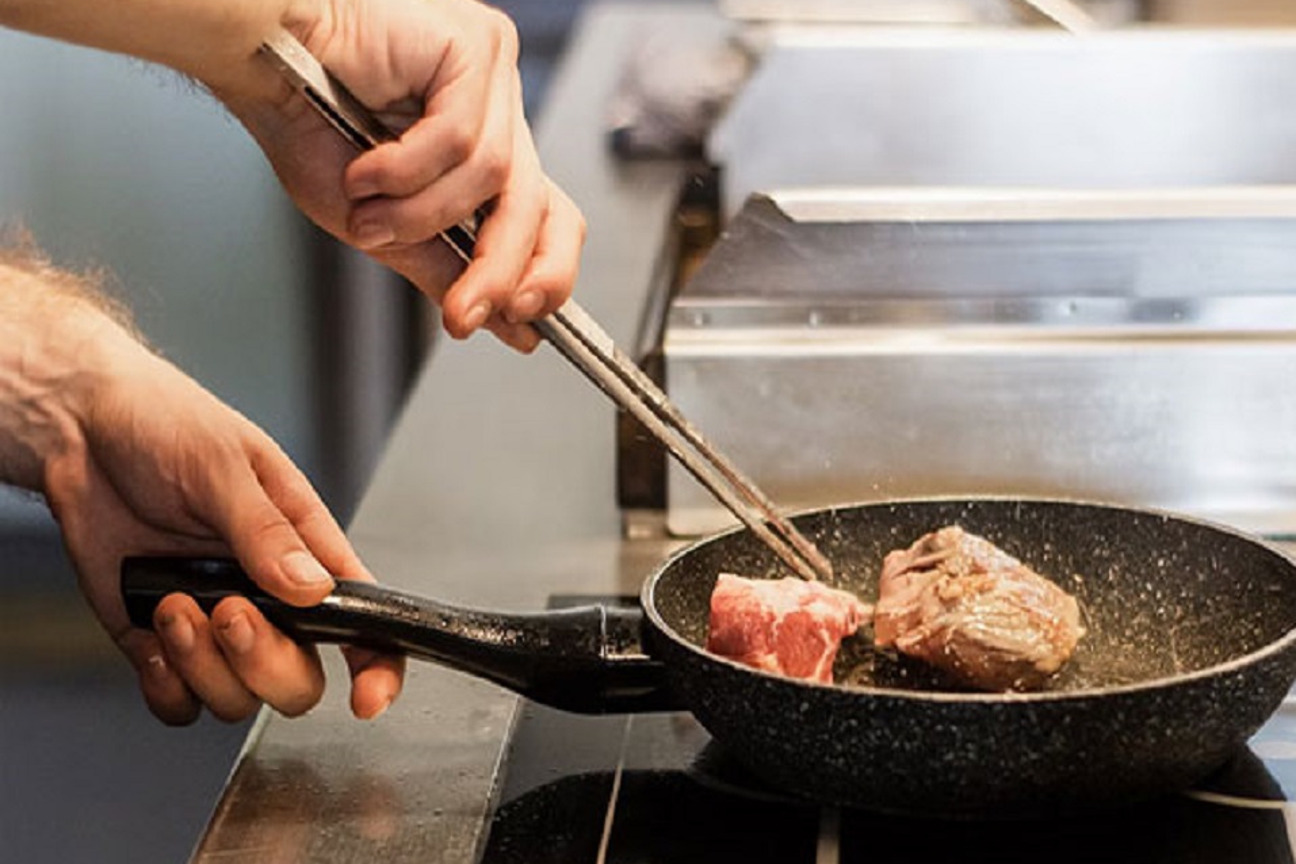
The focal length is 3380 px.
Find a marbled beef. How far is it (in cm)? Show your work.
Pixel: (782, 624)
Opposite edges: (710, 618), (855, 631)
Size in pixels = sqrt((855 - 710)^2 + (631 - 618)^2) = 146 px
True size ≈ 5.0 cm
Depth = focal length * true size / size in pixels = 3380 * 5.0 / 146 = 115.8 cm
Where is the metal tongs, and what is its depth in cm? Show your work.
Pixel: (577, 339)
Opposite edges: (270, 41), (830, 577)
Size in pixels = sqrt((830 - 270)^2 + (577 - 41)^2) = 775 px
True size ≈ 28.0 cm
Depth = focal length * true size / size in pixels = 3380 * 28.0 / 775 = 122.1 cm
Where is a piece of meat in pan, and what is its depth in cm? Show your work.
Pixel: (975, 612)
Opposite edges: (880, 576), (1071, 650)
Size in pixels = sqrt((1071 - 880)^2 + (650 - 576)^2) = 205 px
True size ≈ 7.0 cm
Depth = focal length * true size / size in pixels = 3380 * 7.0 / 205 = 115.4 cm
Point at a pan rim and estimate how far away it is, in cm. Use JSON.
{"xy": [1010, 694], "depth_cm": 111.4}
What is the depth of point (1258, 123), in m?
1.555
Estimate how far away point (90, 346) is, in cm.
125.5
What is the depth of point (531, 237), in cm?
124.4
